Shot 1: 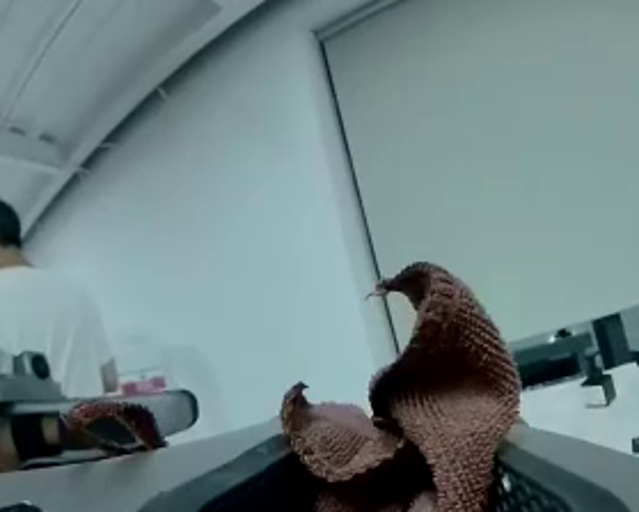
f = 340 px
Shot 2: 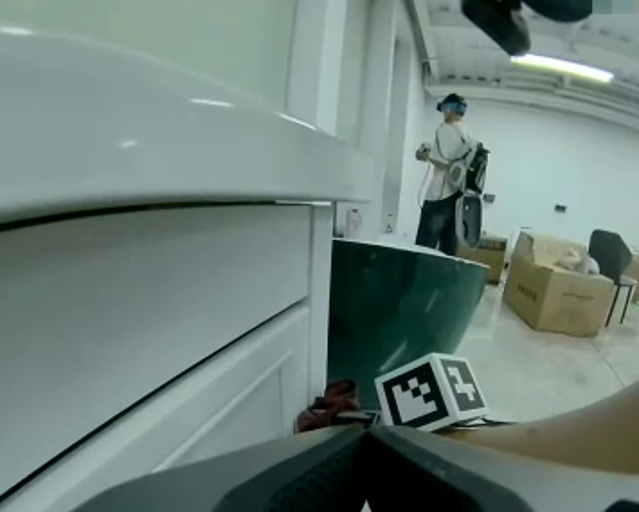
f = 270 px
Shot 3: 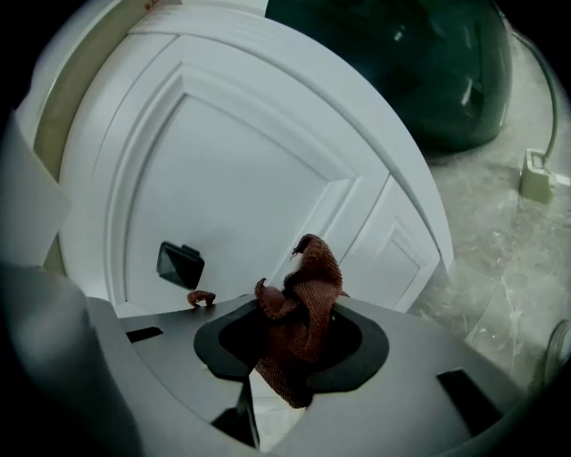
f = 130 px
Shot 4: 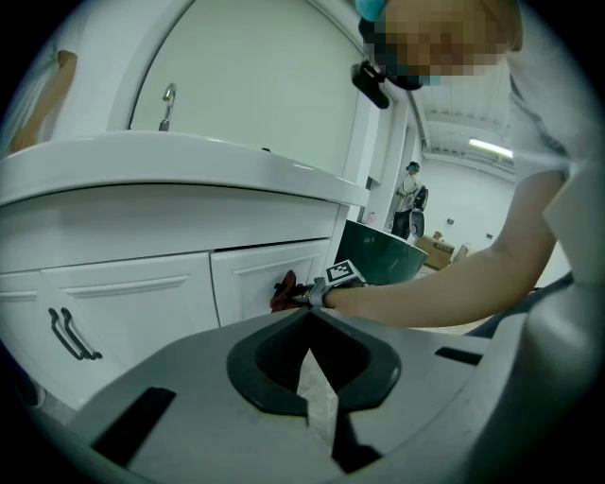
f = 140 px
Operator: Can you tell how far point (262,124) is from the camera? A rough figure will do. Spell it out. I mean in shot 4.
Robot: sixty-six centimetres
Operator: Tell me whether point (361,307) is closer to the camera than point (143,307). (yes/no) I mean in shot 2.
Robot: no
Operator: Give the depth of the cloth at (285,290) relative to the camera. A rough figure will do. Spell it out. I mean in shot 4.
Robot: thirty-one centimetres
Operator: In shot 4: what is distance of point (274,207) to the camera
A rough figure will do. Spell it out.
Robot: twenty-four centimetres
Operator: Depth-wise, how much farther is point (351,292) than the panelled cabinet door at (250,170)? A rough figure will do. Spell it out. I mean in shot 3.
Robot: five centimetres
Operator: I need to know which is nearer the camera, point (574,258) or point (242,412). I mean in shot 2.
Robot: point (242,412)
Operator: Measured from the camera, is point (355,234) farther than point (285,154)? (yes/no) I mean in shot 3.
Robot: yes
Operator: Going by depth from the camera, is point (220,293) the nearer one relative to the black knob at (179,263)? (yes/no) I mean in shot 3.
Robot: no
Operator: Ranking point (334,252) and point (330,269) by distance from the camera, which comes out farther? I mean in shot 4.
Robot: point (334,252)
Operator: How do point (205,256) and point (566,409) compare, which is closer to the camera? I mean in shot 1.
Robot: point (566,409)
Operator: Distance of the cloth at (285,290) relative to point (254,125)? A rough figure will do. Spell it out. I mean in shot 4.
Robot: eighty-five centimetres
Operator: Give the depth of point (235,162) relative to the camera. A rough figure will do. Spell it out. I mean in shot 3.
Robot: eight centimetres
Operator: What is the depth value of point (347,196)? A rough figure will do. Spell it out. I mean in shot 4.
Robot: thirty centimetres
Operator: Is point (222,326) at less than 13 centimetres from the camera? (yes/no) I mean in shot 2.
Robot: no
